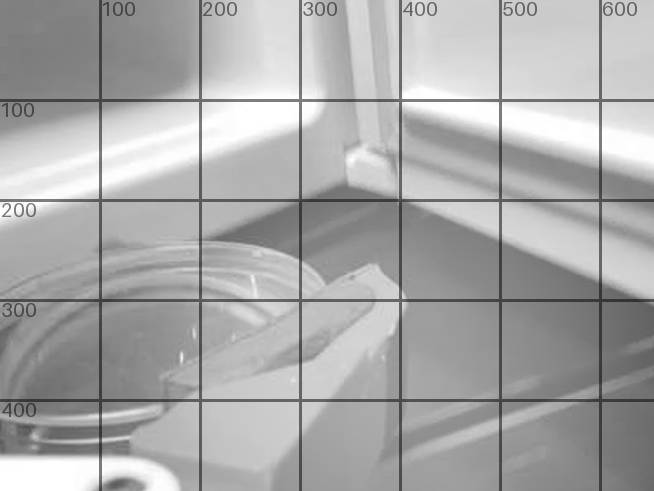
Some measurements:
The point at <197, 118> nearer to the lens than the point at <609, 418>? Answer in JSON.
{"result": false}

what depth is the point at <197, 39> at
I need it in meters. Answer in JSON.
{"result_m": 0.375}

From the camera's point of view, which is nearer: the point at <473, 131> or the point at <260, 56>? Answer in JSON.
{"result": "point at <473, 131>"}

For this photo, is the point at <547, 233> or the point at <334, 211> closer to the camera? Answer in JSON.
{"result": "point at <547, 233>"}

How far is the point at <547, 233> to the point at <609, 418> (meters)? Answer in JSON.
{"result_m": 0.061}

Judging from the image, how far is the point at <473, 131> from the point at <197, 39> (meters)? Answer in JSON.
{"result_m": 0.179}

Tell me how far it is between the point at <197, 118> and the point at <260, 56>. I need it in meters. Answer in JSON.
{"result_m": 0.040}

